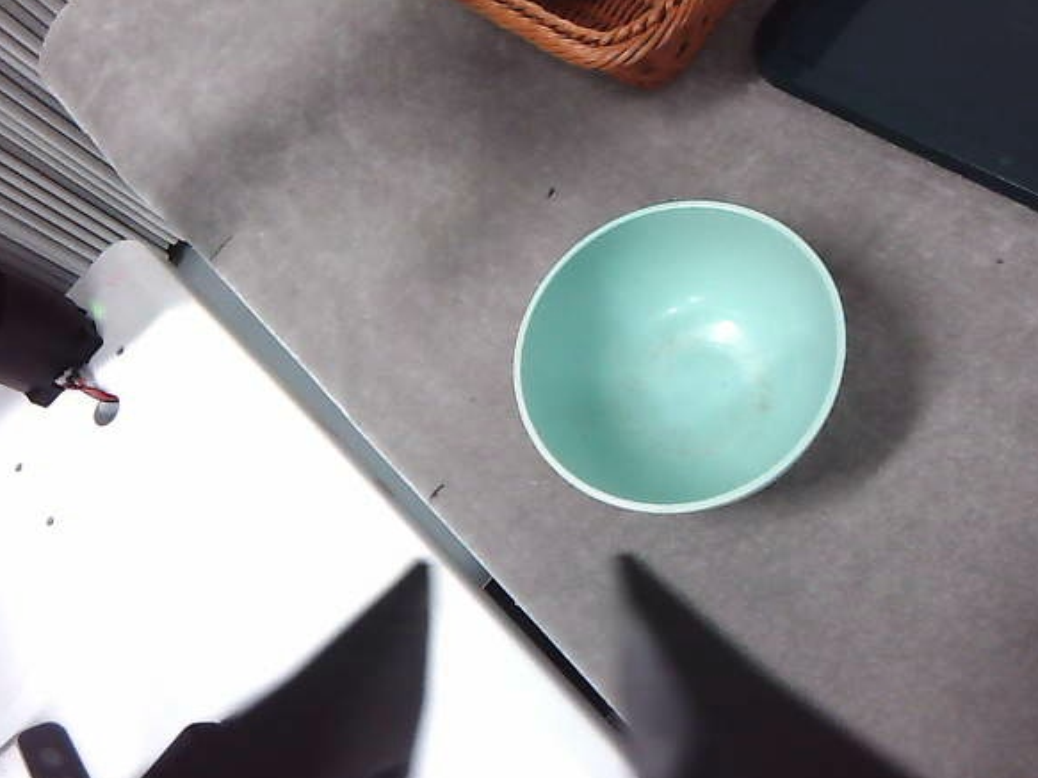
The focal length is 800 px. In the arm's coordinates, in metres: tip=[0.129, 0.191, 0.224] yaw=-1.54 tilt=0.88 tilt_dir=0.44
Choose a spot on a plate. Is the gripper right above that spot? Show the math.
Plate: pixel (953, 56)
Going straight down, the gripper lands at: (760, 678)
Error right in the picture ≈ 0.107 m
Error up in the picture ≈ 0.242 m
Picture right, in the arm's axes = (cos(yaw), sin(yaw)) = (cos(-1.54), sin(-1.54)) = (0.031, -1.000)
Picture up, in the arm's axes = (-sin(yaw), cos(yaw)) = (1.000, 0.031)
Move = error right × picture right + error up × picture up = 0.107 × (0.031, -1.000) + 0.242 × (1.000, 0.031) = (0.245, -0.099) m
New position = tip + move = (0.129, 0.191) + (0.245, -0.099) = (0.374, 0.092) m
Distance to move = √(0.245² + (-0.099)²) = 0.264 m
Lined up (within 0.02 m)? 0.264 ≥ 0.02, so no
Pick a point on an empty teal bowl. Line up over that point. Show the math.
Empty teal bowl: pixel (681, 356)
Going straight down, the gripper lands at: (760, 678)
Error right in the picture ≈ -0.016 m
Error up in the picture ≈ 0.129 m
Picture right, in the arm's axes = (cos(yaw), sin(yaw)) = (cos(-1.54), sin(-1.54)) = (0.031, -1.000)
Picture up, in the arm's axes = (-sin(yaw), cos(yaw)) = (1.000, 0.031)
Move = error right × picture right + error up × picture up = -0.016 × (0.031, -1.000) + 0.129 × (1.000, 0.031) = (0.129, 0.020) m
New position = tip + move = (0.129, 0.191) + (0.129, 0.020) = (0.258, 0.211) m
Distance to move = √(0.129² + 0.020²) = 0.131 m
Lined up before the move (within 0.02 m)? 0.131 ≥ 0.02, so no
